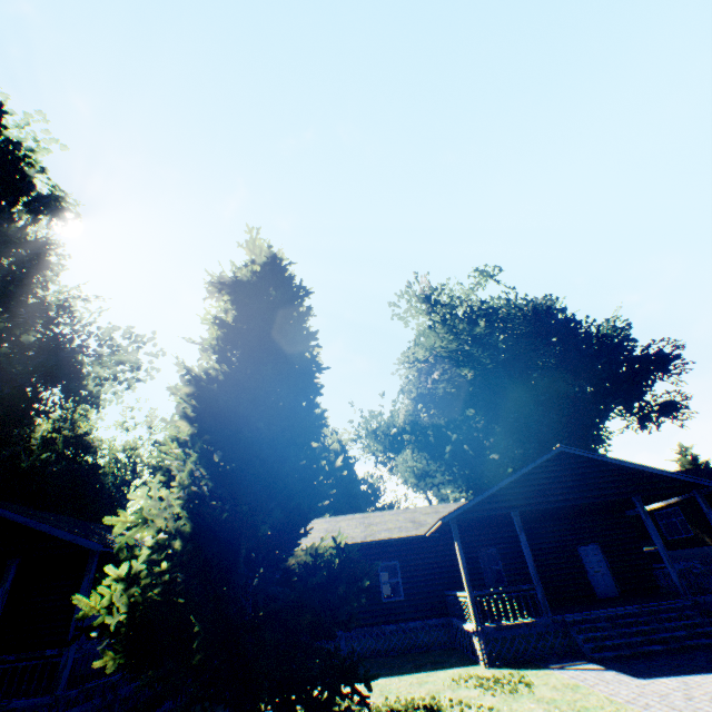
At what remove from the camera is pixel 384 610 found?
16.6 meters

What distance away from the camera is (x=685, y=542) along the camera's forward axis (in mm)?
27797

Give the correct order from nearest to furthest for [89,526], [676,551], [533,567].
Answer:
[533,567]
[89,526]
[676,551]

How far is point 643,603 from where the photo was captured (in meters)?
13.4

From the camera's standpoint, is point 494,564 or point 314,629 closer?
point 314,629

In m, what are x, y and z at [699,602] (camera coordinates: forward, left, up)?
(12.42, -11.98, -8.60)

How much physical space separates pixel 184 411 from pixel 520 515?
46.9 ft

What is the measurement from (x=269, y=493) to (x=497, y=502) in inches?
409

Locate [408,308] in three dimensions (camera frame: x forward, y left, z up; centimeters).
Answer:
(3434, -510, 456)

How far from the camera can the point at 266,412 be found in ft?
28.8

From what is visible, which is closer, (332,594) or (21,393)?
(332,594)

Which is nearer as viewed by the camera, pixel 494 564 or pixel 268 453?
pixel 268 453

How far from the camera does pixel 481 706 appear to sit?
830cm

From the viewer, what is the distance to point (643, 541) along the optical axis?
1781 inches

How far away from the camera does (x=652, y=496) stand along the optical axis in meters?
14.8

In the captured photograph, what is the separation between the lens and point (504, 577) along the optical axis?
1716cm

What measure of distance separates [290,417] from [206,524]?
2931 mm

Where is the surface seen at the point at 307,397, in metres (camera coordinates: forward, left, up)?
(9.58, 1.30, -1.12)

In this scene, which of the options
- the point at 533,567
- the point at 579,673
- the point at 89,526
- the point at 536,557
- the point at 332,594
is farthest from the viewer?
the point at 536,557

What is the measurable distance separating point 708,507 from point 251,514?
17484 mm

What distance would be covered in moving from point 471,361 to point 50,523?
26.3m

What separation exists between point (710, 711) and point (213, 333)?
12.9 metres

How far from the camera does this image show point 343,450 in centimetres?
5975
